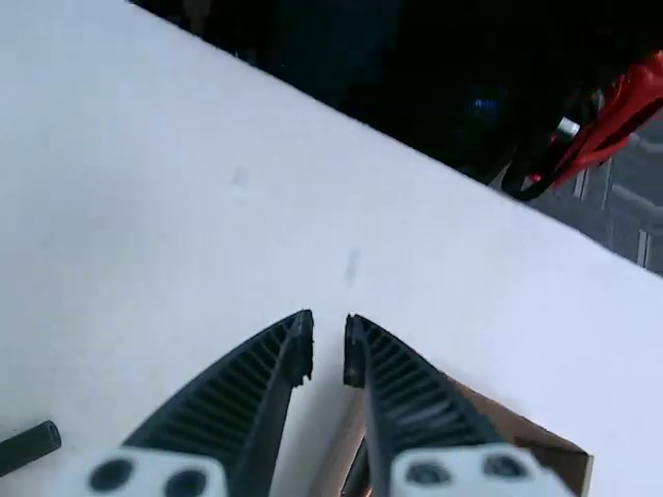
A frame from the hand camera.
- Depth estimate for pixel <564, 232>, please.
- Approximately 411 millimeters
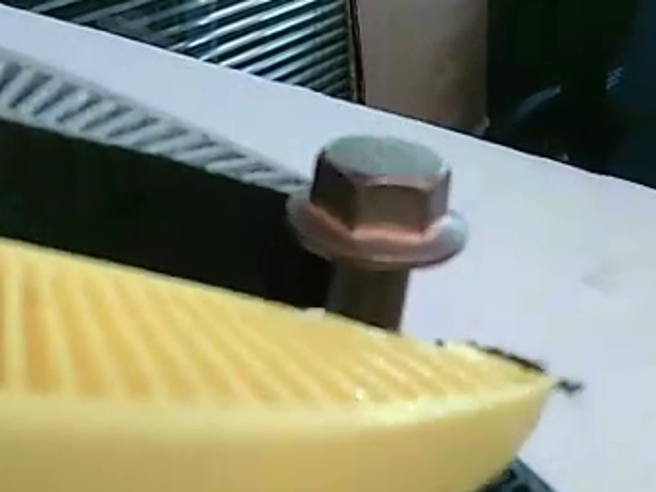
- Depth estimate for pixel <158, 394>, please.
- Approximately 66 millimeters
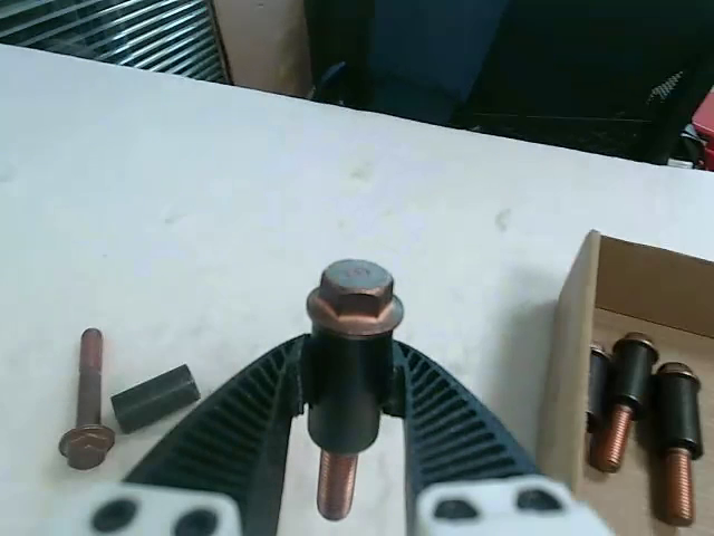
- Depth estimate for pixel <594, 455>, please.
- Approximately 215 millimeters
